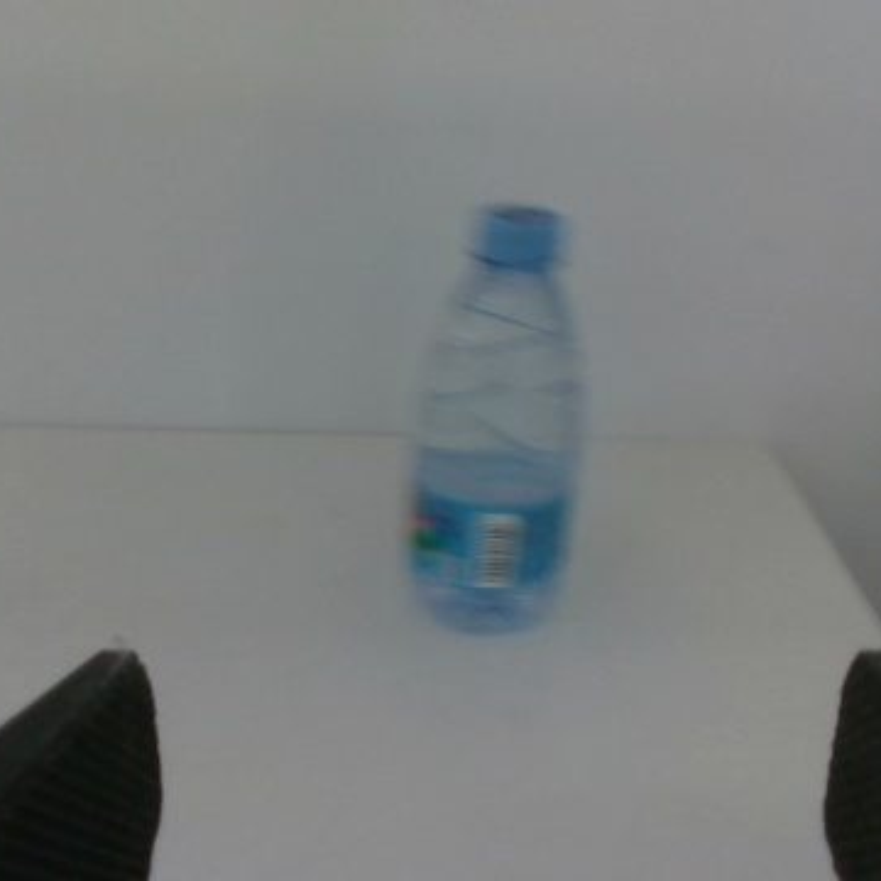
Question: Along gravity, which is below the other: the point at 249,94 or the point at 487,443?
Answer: point at 487,443

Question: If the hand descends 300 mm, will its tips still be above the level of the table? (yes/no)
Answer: no

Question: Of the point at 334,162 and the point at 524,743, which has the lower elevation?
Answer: point at 524,743

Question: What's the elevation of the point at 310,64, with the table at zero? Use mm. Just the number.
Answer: 190

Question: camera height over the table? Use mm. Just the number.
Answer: 263

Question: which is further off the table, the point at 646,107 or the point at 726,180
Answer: point at 646,107

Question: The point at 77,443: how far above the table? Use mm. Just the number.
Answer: 0

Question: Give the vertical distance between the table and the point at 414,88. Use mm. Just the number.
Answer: 181

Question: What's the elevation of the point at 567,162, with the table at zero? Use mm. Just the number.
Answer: 150

